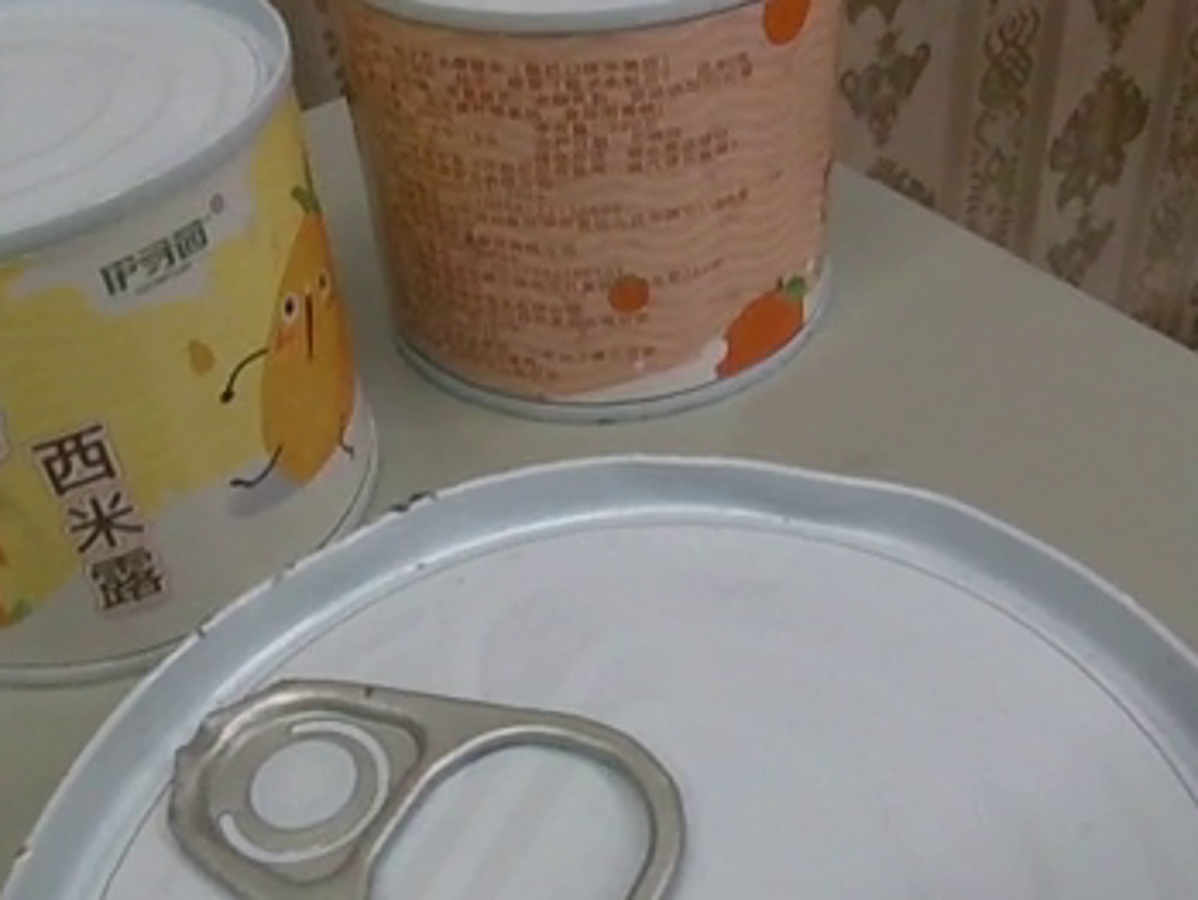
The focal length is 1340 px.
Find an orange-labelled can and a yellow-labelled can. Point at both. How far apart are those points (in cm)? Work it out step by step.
Orange-labelled can: at (578, 115), depth ≈ 16.8 cm
Yellow-labelled can: at (15, 314), depth ≈ 13.3 cm
Gap in the image plane ≈ 6.2 cm
Depth gap = 16.8 − 13.3 = 3.5 cm
Total distance = √(gap in the image plane² + depth gap²) = √(6.2² + 3.5²) = 7.1 cm
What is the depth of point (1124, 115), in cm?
64.6
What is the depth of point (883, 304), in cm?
22.0
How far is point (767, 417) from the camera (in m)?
0.201
